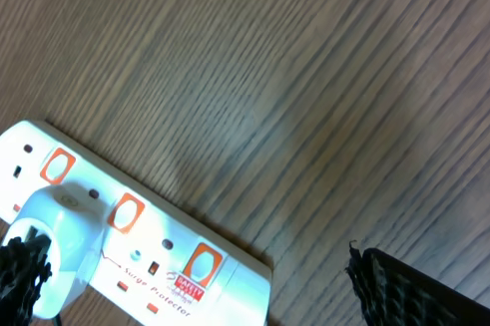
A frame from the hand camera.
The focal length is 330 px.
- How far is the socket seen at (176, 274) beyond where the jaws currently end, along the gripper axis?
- 6.7 centimeters
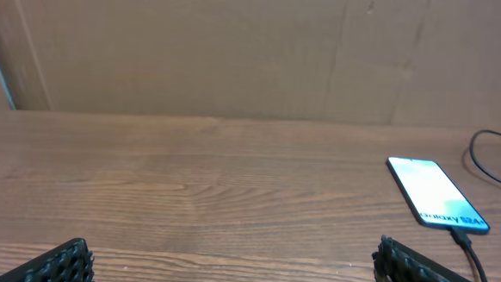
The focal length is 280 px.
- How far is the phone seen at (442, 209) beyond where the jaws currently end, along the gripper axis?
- 21.8 centimeters
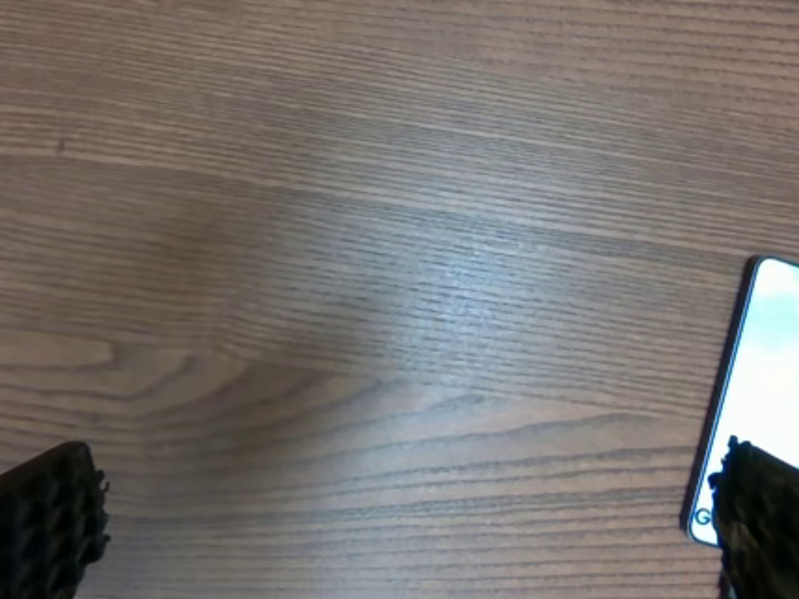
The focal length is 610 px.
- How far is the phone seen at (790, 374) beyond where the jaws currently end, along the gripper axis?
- 19.5 centimeters
